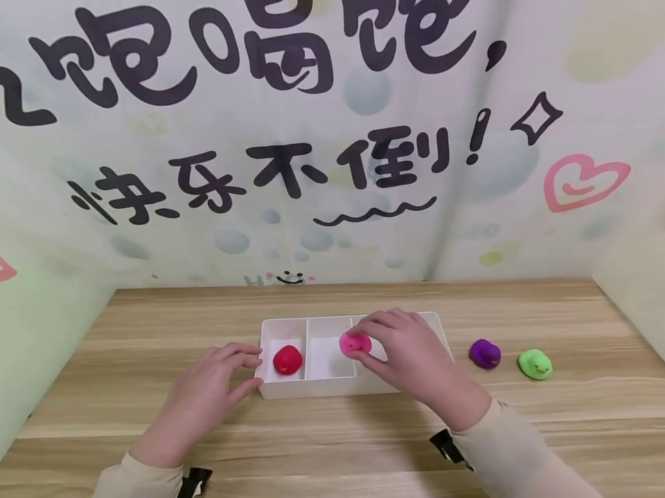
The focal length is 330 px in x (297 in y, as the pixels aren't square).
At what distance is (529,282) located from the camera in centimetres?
69.7

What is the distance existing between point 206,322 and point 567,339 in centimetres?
66.1

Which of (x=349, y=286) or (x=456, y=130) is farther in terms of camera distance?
(x=349, y=286)

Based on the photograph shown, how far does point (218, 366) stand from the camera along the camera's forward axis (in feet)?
1.328

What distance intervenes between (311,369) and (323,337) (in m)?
0.062

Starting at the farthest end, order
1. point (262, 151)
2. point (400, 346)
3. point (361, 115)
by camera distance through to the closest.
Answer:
point (262, 151), point (361, 115), point (400, 346)

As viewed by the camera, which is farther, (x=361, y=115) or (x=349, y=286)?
(x=349, y=286)

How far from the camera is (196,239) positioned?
0.578 metres

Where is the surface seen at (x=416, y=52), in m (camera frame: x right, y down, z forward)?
(0.093, -0.239, 0.362)

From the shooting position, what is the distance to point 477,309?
0.644 meters

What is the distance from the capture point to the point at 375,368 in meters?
0.407

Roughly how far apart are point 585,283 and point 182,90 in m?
0.810

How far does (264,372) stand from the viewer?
547 mm

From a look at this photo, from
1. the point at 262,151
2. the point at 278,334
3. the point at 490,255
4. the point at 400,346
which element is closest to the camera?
the point at 400,346

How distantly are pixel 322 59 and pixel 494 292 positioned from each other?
57.4 cm

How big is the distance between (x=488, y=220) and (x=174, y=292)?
642 millimetres

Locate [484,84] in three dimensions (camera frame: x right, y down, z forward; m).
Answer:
(0.189, -0.226, 0.406)

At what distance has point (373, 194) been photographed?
0.513 meters

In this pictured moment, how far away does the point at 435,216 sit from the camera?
558 millimetres

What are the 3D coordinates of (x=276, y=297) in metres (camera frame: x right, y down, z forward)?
(-0.113, 0.109, 0.676)

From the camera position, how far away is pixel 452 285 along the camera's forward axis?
69.8cm

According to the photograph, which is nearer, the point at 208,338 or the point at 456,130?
the point at 456,130

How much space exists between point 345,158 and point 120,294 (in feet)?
1.878
